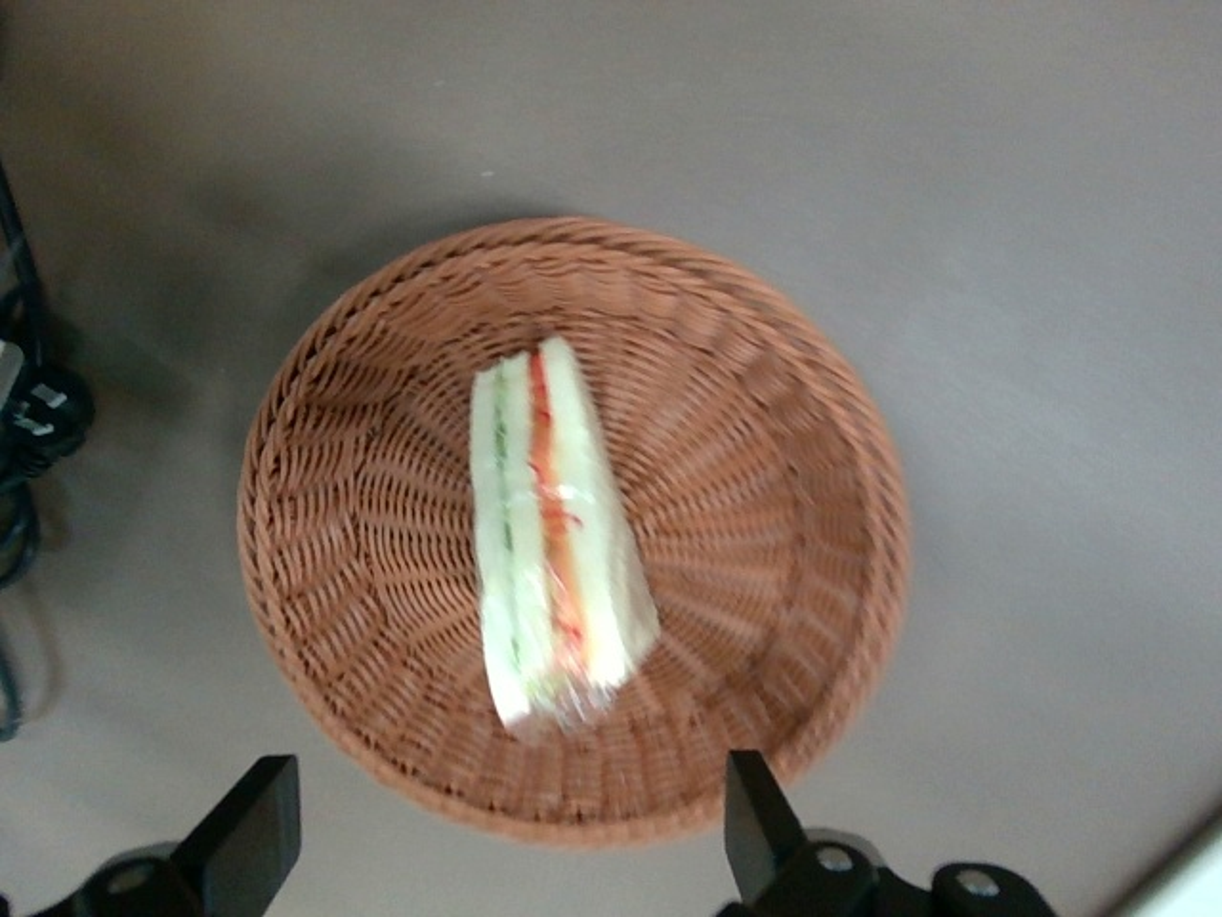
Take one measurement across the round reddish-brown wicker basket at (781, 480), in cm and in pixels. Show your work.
True size ≈ 28.0 cm
Edge pixels: (292, 685), (854, 376)
Apparent size = √((854 - 292)² + (685 - 376)²) = 641 px
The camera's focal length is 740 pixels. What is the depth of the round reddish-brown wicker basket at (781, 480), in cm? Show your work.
Depth = focal length · true size / apparent size = 740 · 28.0 / 641 = 32.3 cm
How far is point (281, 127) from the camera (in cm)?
33.1
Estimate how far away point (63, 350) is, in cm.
36.2
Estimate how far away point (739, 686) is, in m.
0.371
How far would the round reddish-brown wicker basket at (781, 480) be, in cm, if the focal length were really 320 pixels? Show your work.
Depth = focal length · true size / apparent size = 320 · 28.0 / 641 = 14.0 cm
